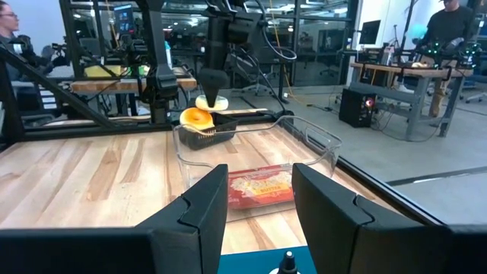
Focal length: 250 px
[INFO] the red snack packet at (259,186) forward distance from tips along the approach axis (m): 0.259
